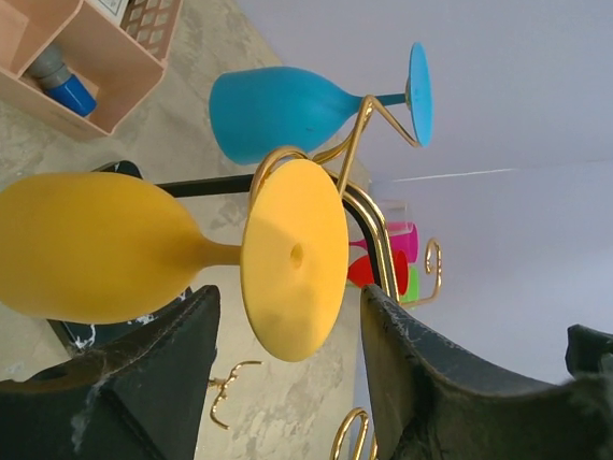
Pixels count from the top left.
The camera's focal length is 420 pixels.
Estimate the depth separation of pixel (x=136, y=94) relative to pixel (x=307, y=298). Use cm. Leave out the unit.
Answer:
21.8
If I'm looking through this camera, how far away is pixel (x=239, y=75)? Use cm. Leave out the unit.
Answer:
34.4
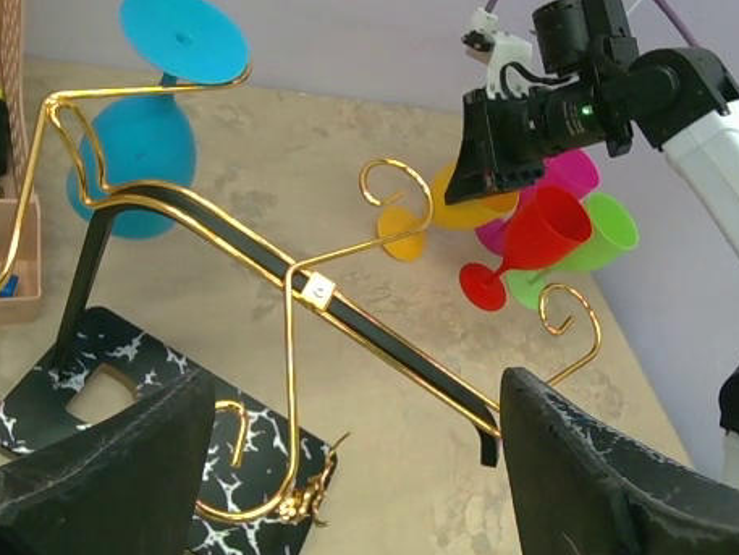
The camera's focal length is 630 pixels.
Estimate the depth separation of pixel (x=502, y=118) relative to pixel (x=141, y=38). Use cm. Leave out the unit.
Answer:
22.5
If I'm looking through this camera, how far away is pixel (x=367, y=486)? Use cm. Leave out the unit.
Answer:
61.0
